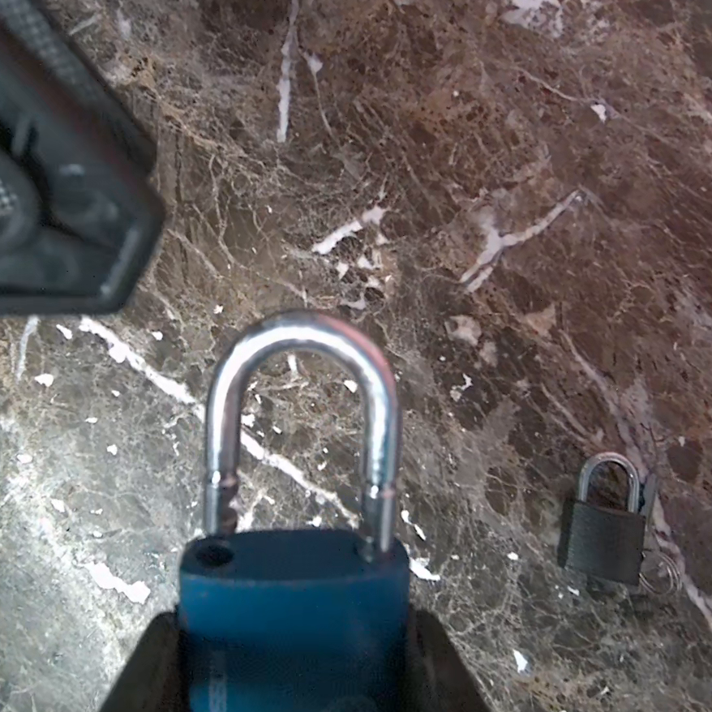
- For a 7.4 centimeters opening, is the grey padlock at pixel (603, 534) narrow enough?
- Yep.
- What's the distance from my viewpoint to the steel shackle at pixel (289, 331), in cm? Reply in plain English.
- Approximately 8.7 centimeters.
